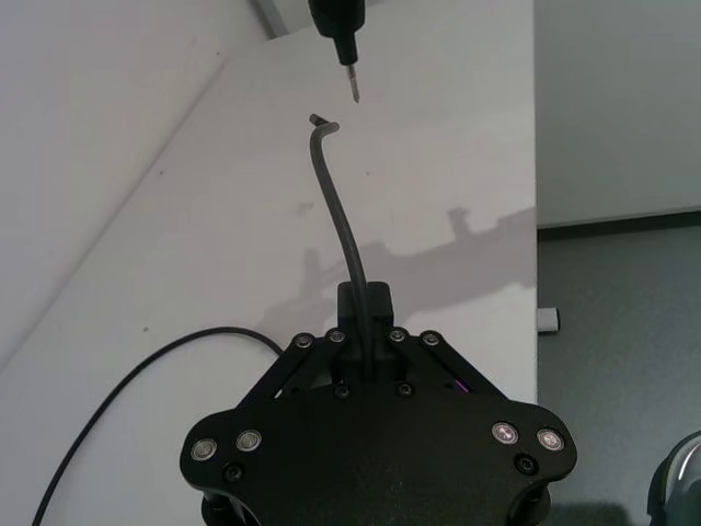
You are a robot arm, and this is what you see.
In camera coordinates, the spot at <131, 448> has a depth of 32 cm.
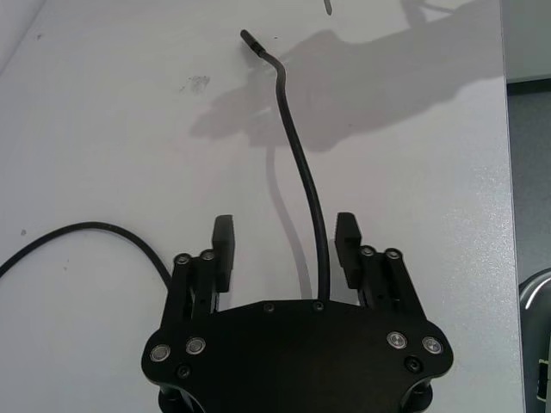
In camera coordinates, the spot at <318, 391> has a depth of 10 cm.
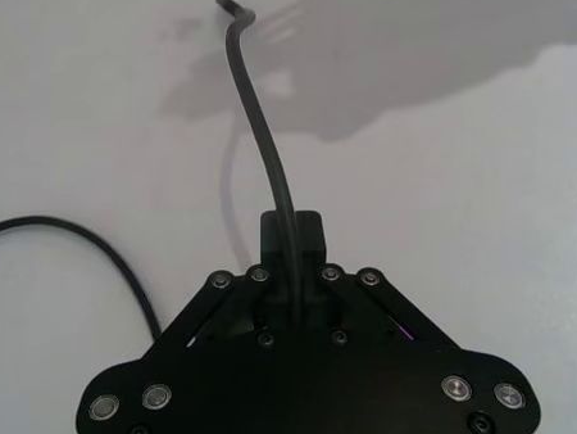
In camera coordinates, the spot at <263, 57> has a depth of 30 cm.
